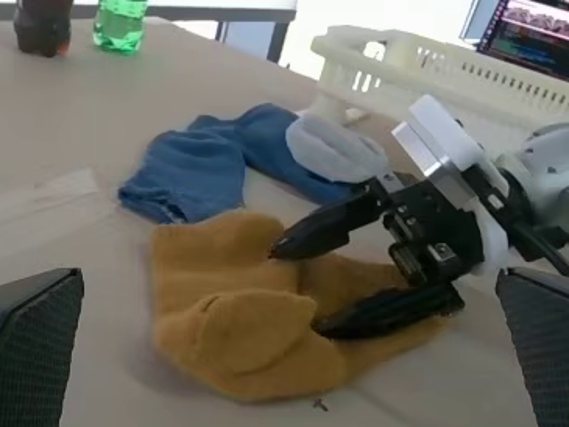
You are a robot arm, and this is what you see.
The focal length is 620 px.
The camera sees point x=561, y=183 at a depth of 333 millimeters.
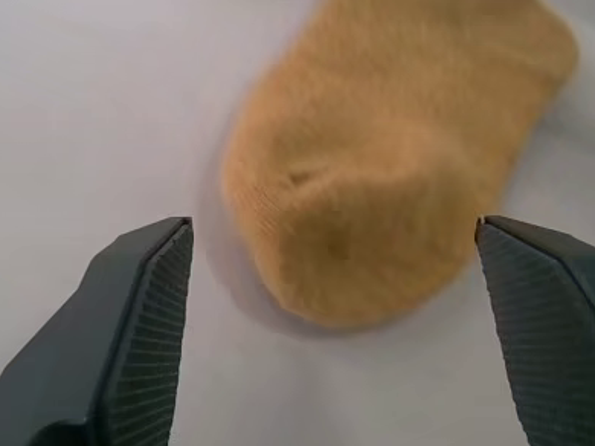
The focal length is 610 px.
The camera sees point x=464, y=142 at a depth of 183 millimeters.
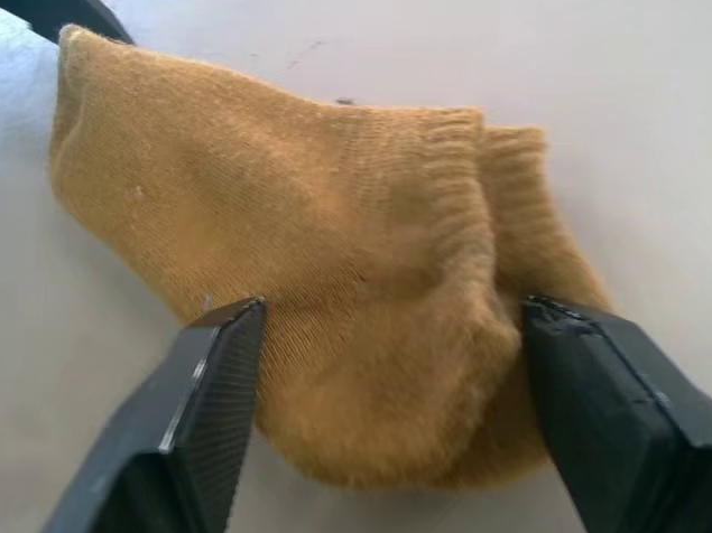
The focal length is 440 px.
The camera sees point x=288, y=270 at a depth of 104 millimeters.
